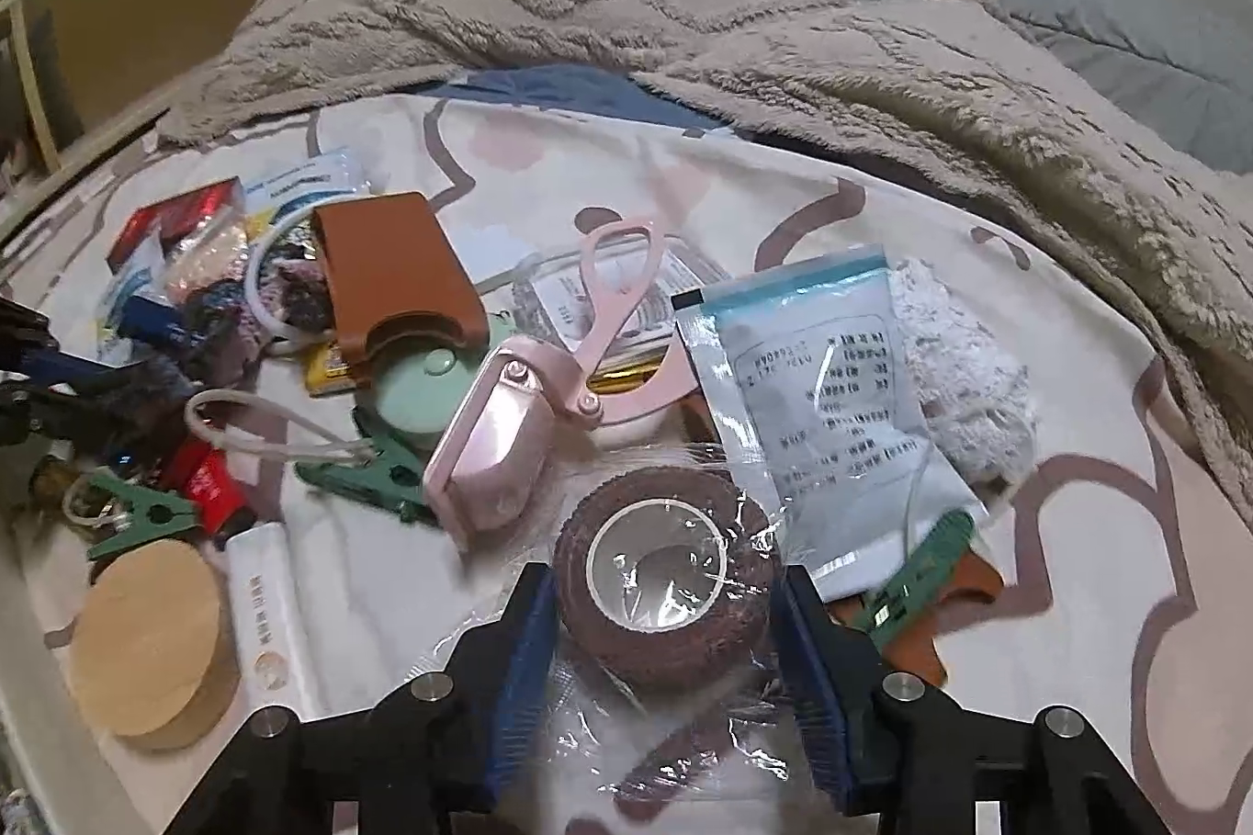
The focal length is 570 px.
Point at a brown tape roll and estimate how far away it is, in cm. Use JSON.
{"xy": [661, 584], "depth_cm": 11.1}
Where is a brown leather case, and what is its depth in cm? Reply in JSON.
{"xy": [394, 280], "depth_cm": 16.1}
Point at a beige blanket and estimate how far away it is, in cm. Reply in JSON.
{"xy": [752, 13], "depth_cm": 39.1}
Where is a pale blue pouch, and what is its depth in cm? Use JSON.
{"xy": [826, 400], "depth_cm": 14.7}
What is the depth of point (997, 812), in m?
0.10
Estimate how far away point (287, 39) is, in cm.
31.3
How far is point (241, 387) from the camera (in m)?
0.18
